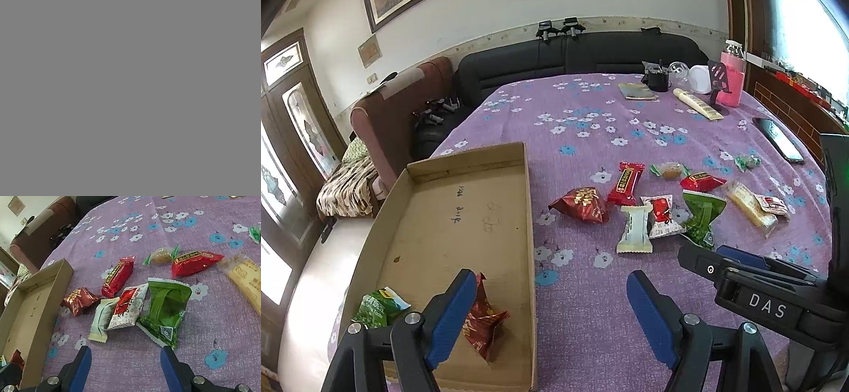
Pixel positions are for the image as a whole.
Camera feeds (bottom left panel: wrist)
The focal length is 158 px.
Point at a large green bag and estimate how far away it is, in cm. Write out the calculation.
Location: (164, 311)
Edge pixels: (155, 336), (171, 279)
Span in pixels = sqrt((171 - 155)^2 + (336 - 279)^2) = 59 px
Real span ≈ 5.5 cm
Distance = focal length * real span / span in pixels = 158 * 5.5 / 59 = 14.7 cm
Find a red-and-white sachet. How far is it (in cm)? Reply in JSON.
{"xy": [128, 307], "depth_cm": 16.7}
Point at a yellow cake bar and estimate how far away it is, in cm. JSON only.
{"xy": [253, 288], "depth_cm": 11.4}
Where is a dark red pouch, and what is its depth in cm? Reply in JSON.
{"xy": [78, 299], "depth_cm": 20.6}
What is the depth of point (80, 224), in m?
0.564
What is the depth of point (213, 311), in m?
0.136
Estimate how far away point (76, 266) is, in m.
0.335
